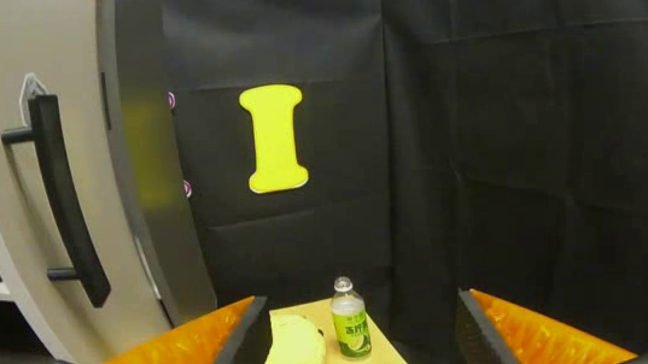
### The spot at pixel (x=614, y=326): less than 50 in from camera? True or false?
True.

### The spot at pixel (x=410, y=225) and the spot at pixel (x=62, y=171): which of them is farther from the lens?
The spot at pixel (x=410, y=225).

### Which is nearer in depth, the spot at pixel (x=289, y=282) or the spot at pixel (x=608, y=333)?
The spot at pixel (x=608, y=333).

